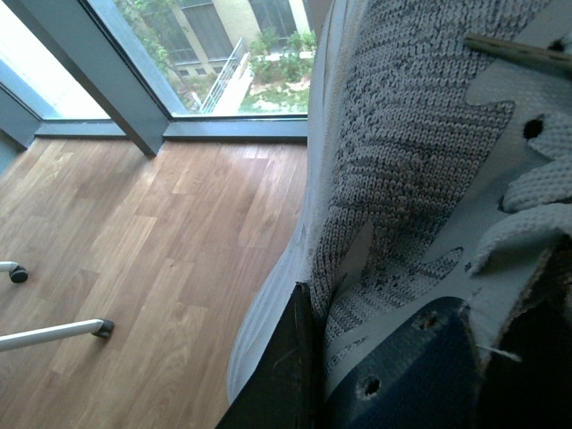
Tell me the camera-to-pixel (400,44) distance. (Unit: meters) About 0.084 m.
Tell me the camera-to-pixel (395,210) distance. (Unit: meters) About 0.082 m.
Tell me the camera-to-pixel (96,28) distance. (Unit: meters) About 1.001 m.
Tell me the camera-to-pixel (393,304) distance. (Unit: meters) About 0.078 m.
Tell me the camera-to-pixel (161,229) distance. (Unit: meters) About 1.111 m.
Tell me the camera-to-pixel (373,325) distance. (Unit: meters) About 0.076 m.
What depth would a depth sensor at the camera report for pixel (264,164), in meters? About 1.141 m from the camera.
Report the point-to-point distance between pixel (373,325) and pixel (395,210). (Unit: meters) Looks like 0.026 m.
